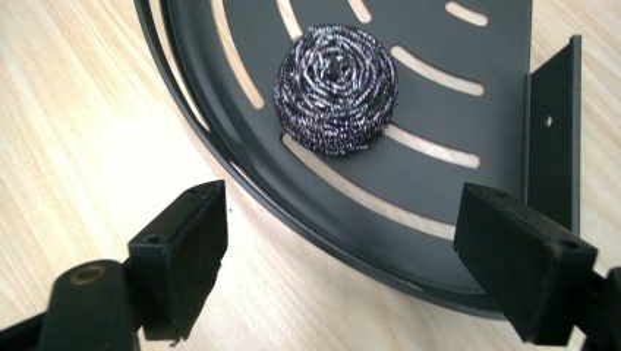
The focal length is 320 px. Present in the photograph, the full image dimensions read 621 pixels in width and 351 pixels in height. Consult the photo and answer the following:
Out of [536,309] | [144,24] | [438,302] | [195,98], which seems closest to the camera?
[536,309]

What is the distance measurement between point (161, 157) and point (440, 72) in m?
0.168

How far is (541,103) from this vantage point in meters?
0.156

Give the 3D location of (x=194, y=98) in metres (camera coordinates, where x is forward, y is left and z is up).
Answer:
(0.179, 0.065, 0.044)

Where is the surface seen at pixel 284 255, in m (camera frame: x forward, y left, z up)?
(0.175, 0.013, -0.044)

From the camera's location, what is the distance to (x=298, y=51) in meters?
0.146

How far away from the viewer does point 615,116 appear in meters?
0.164

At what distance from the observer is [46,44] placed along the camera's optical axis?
0.207 metres

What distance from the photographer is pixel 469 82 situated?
0.570 feet

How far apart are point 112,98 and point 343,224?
162mm

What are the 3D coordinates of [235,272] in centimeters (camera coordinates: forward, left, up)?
(17.7, 4.1, -5.4)

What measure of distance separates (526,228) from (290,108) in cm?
10.4

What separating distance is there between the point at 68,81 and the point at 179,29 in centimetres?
8.0

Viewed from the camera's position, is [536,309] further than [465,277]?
No

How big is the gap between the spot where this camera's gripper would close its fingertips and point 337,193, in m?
0.062

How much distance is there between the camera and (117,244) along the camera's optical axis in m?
0.186

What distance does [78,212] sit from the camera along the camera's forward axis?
0.628 feet

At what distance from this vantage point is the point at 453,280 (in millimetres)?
162

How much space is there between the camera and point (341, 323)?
0.168 metres

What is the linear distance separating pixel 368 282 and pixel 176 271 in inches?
4.90

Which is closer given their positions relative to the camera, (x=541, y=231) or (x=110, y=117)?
(x=541, y=231)

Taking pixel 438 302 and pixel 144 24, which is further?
pixel 144 24

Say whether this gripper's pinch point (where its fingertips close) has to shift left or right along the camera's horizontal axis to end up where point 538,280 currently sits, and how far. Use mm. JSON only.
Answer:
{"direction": "right", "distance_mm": 38}

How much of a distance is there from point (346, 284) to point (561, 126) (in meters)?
0.126

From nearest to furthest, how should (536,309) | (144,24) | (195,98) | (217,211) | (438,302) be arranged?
(536,309) < (217,211) < (438,302) < (144,24) < (195,98)

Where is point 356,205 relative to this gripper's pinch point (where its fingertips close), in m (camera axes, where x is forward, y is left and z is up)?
(0.060, -0.017, -0.008)

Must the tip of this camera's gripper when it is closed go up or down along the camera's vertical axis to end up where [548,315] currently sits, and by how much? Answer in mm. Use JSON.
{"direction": "down", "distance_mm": 20}
